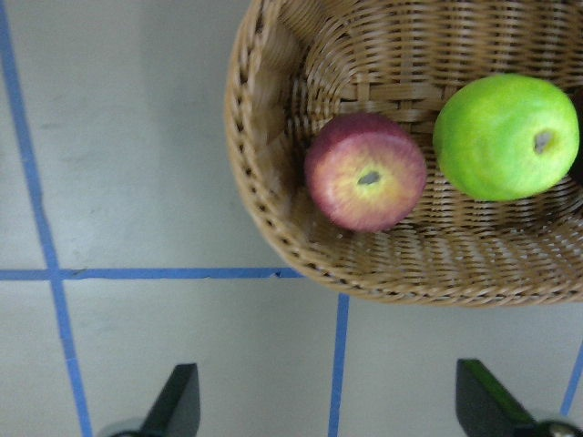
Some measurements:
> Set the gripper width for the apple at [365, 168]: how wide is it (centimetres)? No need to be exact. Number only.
7
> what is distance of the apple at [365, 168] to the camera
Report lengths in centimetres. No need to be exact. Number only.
25
